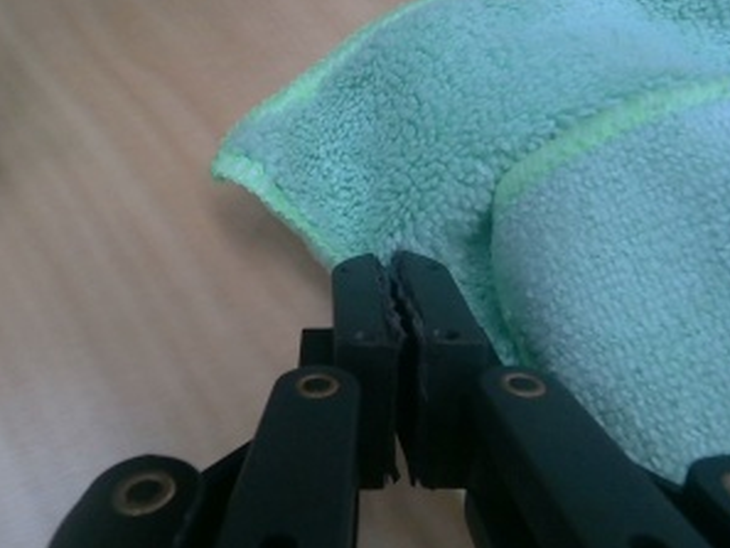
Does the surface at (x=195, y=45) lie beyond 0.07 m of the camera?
Yep
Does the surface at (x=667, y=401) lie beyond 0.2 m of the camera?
Nope
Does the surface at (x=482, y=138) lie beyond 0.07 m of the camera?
Yep
